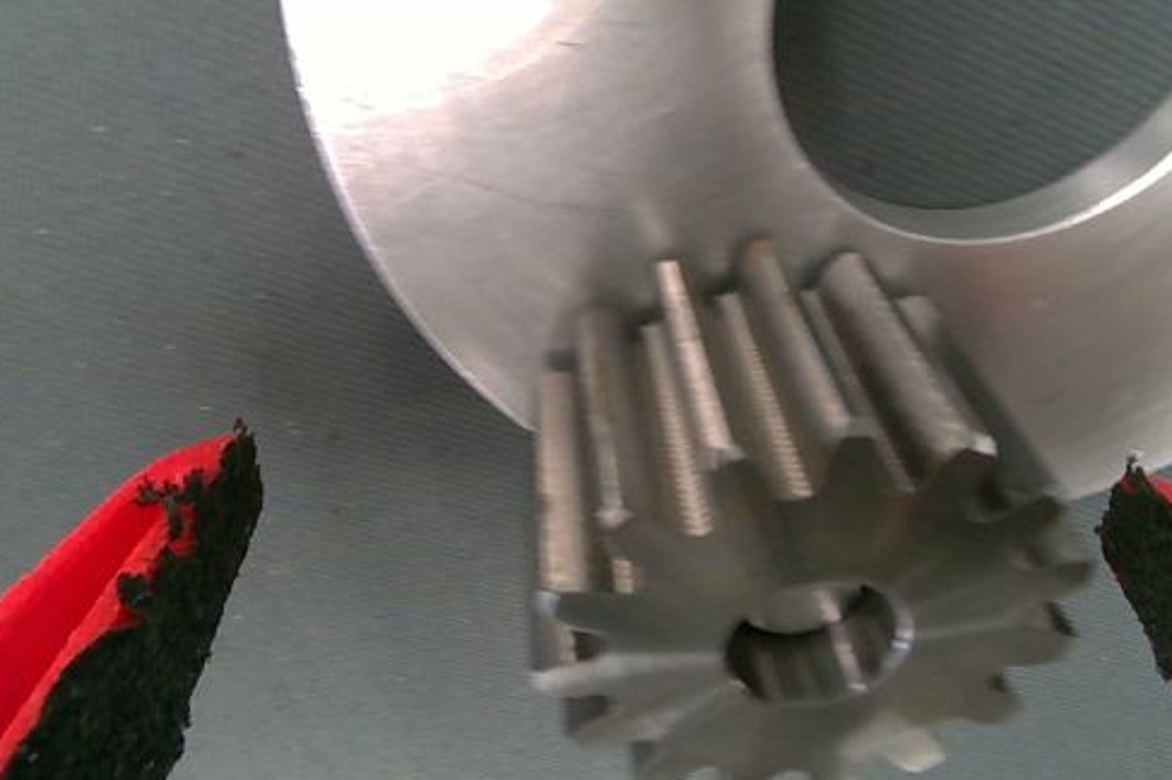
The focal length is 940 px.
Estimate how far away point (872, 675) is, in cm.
8.5
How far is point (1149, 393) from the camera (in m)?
0.115
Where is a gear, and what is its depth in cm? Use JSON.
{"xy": [797, 576], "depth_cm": 7.8}
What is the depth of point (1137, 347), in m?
0.111
